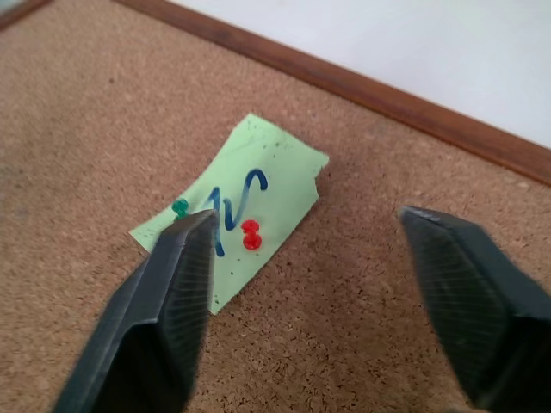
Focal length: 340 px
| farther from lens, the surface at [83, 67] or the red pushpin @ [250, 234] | the surface at [83, 67] |
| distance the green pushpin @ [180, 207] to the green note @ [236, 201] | 1 in |
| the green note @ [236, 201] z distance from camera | 6 in |
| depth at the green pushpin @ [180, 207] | 6 in |
